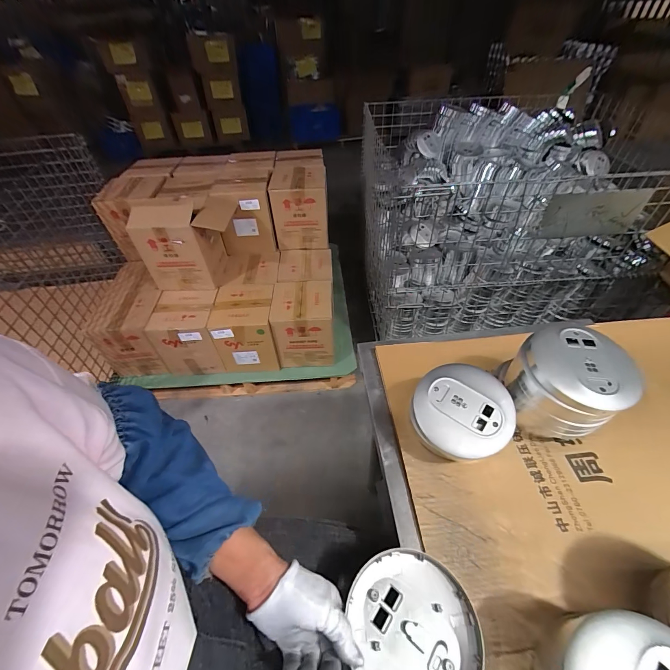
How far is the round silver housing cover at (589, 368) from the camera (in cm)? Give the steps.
Endpoints: (523, 343), (643, 391)
True size ≈ 17.3 cm
Size in pixels = sqrt((643 - 523)^2 + (391 - 343)^2) = 129 px
Focal length ≈ 320 px
Depth = focal length * true size / size in pixels = 320 * 17.3 / 129 = 42.9 cm
